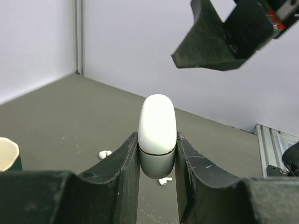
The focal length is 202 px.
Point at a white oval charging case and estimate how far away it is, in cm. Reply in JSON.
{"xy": [157, 127], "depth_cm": 11.1}
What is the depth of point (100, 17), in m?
0.72
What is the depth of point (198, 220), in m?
0.06
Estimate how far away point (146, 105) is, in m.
0.12
